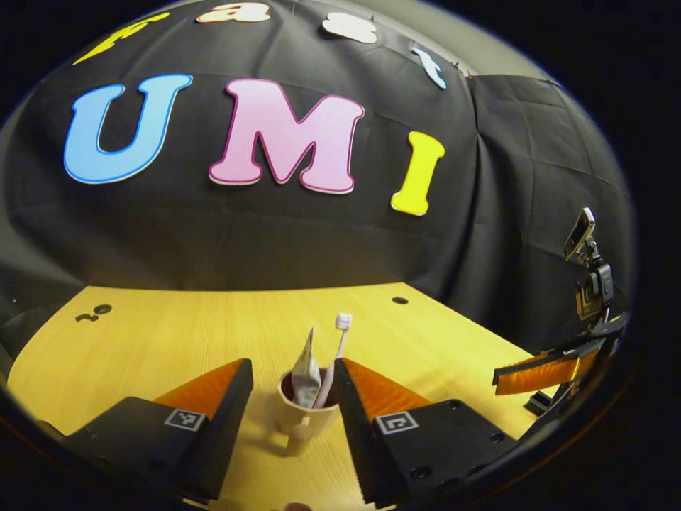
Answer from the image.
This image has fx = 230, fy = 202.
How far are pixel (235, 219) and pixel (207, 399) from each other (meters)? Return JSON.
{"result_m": 0.448}
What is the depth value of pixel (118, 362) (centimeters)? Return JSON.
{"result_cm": 19.3}
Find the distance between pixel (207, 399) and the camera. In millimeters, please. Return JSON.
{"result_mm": 78}
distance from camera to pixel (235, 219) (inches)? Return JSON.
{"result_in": 17.9}
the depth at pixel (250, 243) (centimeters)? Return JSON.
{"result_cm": 49.5}
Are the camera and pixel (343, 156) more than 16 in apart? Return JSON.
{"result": true}
